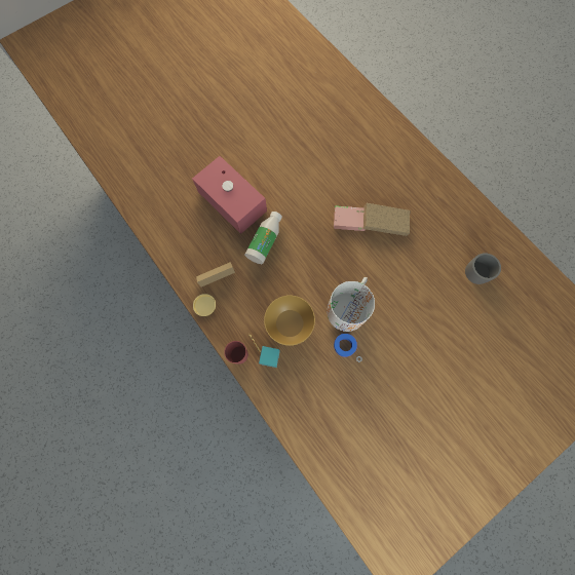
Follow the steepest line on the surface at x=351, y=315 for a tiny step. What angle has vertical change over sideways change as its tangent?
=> about 0 degrees
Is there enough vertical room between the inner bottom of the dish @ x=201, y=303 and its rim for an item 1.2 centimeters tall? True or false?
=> false
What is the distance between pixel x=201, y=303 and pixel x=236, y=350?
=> about 15.2 centimeters
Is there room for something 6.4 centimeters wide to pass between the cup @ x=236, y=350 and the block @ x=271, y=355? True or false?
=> false
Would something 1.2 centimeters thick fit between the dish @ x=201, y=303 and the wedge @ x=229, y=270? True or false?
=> true
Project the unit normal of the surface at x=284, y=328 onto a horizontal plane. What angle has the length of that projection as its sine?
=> about 1 degree
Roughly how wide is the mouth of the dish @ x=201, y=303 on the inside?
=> about 5.3 centimeters
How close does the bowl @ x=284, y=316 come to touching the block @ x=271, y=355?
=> about 1.3 centimeters
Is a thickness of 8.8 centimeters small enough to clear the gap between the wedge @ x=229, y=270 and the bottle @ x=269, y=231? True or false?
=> false
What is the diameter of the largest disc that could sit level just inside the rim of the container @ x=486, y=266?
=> about 6.0 centimeters
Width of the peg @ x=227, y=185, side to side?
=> about 2.8 centimeters
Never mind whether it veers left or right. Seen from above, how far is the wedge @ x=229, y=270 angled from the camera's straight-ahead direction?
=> about 69 degrees
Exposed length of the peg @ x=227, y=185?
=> about 0.6 centimeters
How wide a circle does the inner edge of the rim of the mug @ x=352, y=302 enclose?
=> about 9.8 centimeters
